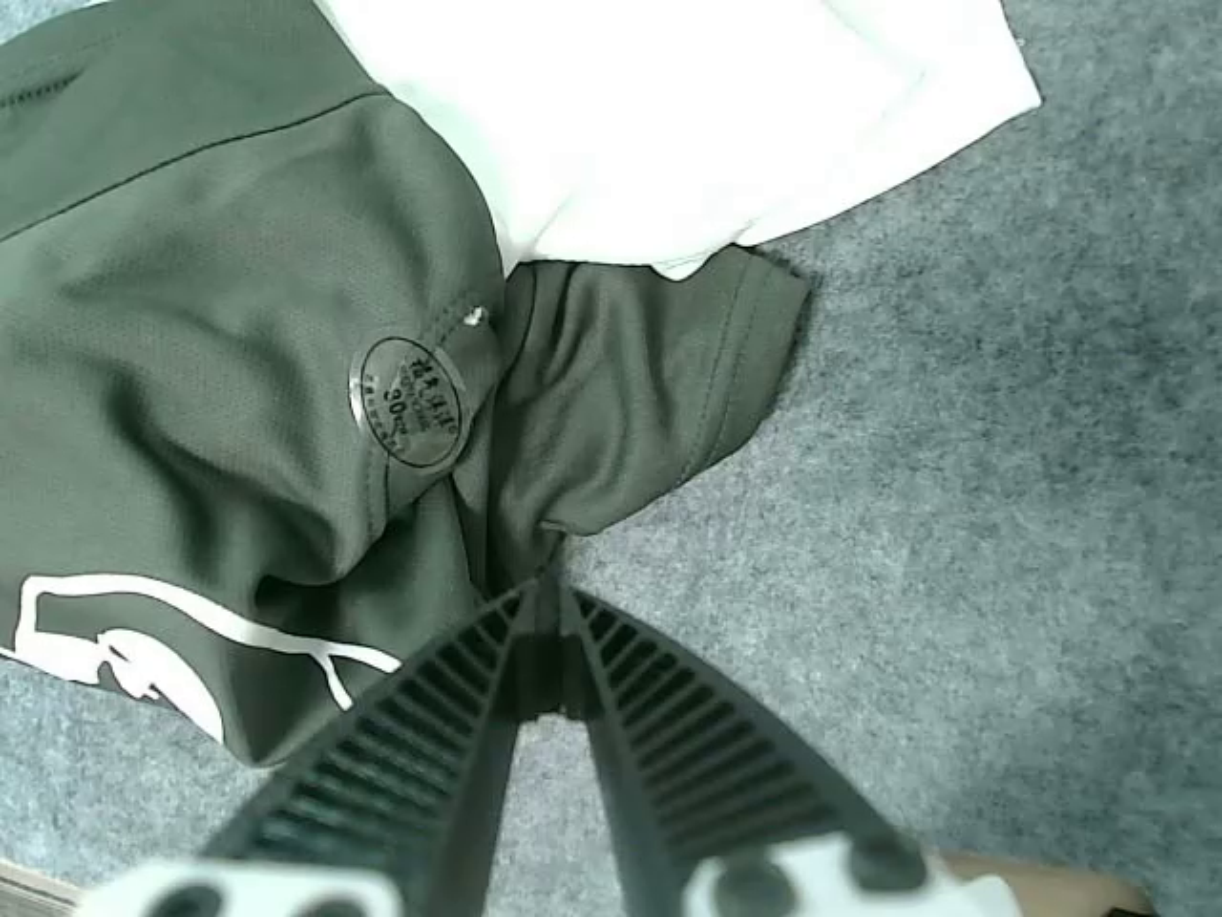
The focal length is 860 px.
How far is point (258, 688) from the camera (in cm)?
20.0
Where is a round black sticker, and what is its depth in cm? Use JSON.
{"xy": [409, 396], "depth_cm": 20.0}
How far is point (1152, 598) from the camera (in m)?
0.216
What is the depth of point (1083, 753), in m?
0.221
